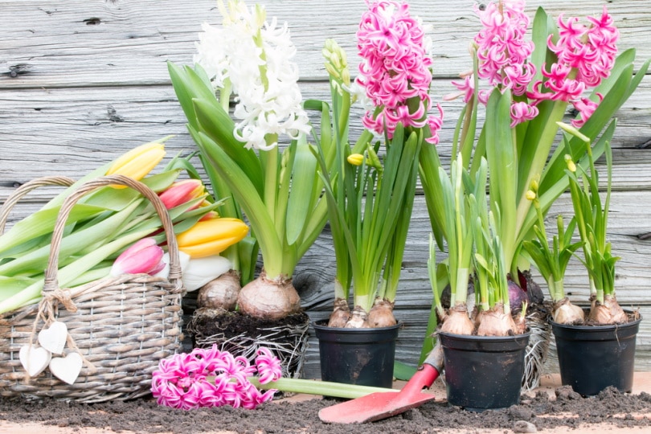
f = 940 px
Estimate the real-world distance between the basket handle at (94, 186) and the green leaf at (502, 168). 0.52 m
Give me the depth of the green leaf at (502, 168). 1.21 m
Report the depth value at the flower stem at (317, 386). 1.15 m
